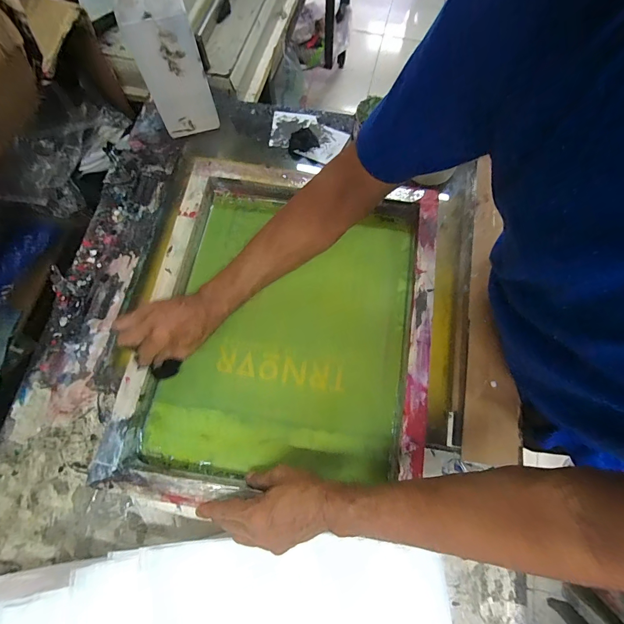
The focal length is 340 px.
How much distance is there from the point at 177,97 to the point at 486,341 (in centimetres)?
63.1

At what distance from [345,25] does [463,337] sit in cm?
150.7

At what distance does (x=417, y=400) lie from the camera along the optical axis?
0.45 meters

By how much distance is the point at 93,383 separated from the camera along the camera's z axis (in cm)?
49.5

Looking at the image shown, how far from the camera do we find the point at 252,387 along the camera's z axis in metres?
0.49

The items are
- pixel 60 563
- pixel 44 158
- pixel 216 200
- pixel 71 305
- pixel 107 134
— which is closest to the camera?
pixel 60 563

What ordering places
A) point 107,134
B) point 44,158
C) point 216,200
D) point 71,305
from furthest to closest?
point 107,134, point 44,158, point 216,200, point 71,305

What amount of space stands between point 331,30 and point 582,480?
5.470 feet

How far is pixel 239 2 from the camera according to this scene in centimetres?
73.8

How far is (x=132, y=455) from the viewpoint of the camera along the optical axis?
17.97 inches

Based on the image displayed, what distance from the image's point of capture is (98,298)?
1.736ft

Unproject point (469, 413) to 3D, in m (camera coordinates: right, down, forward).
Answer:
(0.222, 0.143, 0.483)

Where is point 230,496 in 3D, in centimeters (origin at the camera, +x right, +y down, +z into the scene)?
(-9.9, 22.3, 41.5)

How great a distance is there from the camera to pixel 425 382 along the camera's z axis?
0.46 m

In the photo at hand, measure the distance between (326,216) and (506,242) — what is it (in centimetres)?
20.0

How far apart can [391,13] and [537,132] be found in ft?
7.32

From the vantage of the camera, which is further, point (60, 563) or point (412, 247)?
point (412, 247)

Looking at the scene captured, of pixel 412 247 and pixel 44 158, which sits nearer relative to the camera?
pixel 412 247

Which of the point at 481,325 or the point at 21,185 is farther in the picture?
the point at 21,185

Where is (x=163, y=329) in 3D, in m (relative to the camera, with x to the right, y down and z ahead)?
(-0.177, 0.021, 0.407)

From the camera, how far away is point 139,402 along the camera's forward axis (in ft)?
1.48

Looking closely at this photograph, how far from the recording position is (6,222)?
2.068 feet

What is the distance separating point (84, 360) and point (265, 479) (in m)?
0.32
